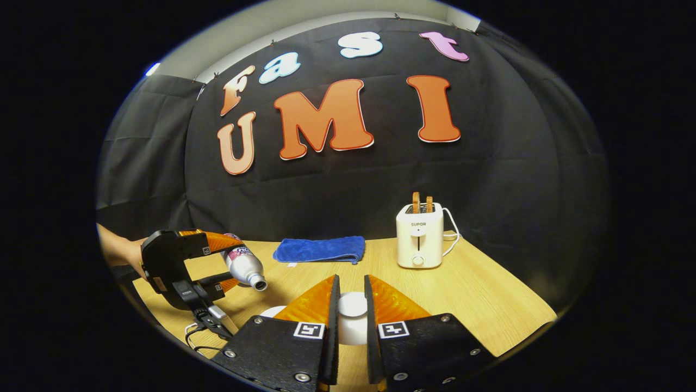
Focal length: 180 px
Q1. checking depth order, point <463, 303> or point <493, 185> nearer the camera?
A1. point <463, 303>

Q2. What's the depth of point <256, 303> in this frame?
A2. 0.309 m

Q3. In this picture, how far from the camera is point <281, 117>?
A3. 0.591 m

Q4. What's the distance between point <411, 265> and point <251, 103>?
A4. 0.986 m

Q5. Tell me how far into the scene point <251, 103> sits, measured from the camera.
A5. 0.605 m

